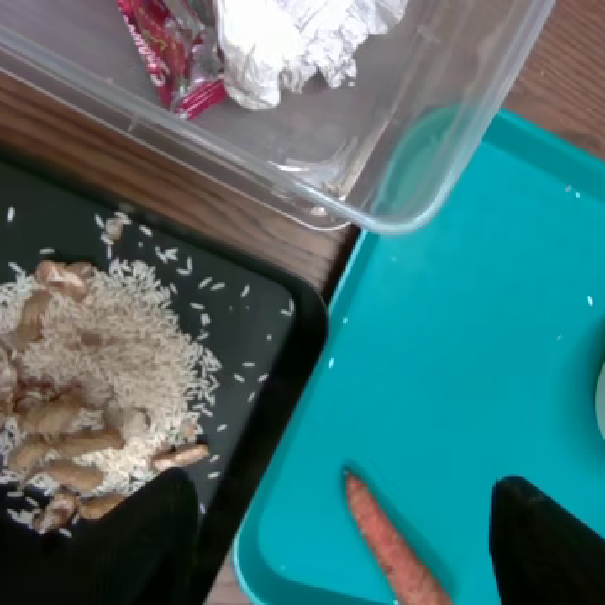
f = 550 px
Query: Fill the blank with right or left so the sentence is correct for the camera view: 'The gripper is not to the ___ of the red wrapper at <170, 24>.'
Result: left
Query: If you stood facing the lens, would the red wrapper at <170, 24> be on your right compared to the white tissue at <289, 41>?
Result: yes
